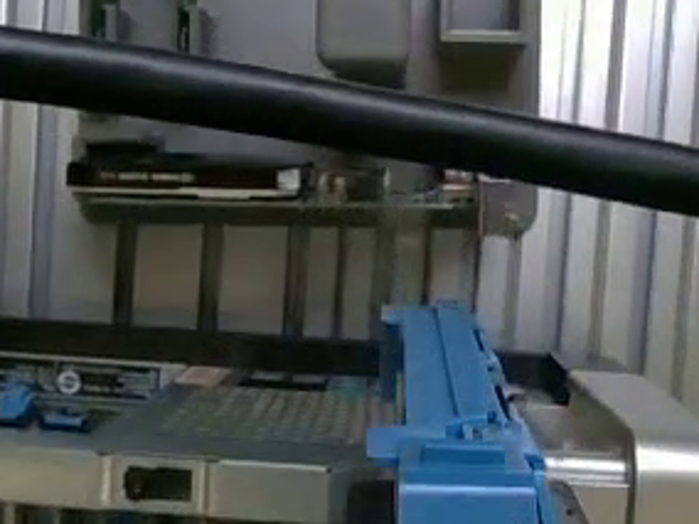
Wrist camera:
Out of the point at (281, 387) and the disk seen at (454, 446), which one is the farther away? The point at (281, 387).
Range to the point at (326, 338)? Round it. 45 cm.
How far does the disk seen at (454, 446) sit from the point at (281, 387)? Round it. 27 cm.
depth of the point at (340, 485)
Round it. 28 cm.
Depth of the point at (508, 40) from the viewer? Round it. 40 cm.
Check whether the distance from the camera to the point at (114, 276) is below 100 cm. Yes.
